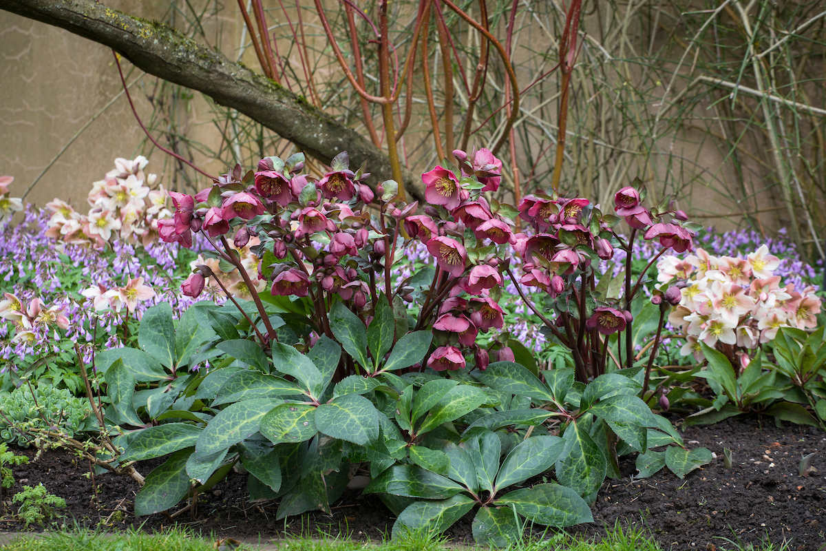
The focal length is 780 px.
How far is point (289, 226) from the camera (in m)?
0.973
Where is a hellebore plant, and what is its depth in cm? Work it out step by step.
Location: (380, 352)
Edges: (104, 352), (707, 459)
Apparent size = √((707 − 104)² + (459 − 352)²) = 612 px
Physical size ≈ 79.5 cm
Depth = focal length × physical size ÷ apparent size = 780 × 79.5 ÷ 612 = 101.3 cm
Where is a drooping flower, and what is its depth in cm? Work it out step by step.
Location: (670, 236)
Edges: (648, 230), (690, 243)
Apparent size = √((690 − 648)² + (243 − 230)²) = 44 px
Physical size ≈ 6.0 cm
Depth = focal length × physical size ÷ apparent size = 780 × 6.0 ÷ 44 = 106.4 cm
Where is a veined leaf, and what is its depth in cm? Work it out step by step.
Location: (413, 483)
Edges: (370, 483), (463, 487)
Apparent size = √((463 − 370)² + (487 − 483)²) = 93 px
Physical size ≈ 11.7 cm
Depth = focal length × physical size ÷ apparent size = 780 × 11.7 ÷ 93 = 98.1 cm
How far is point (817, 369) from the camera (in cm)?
125.0
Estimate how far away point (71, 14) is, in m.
1.299
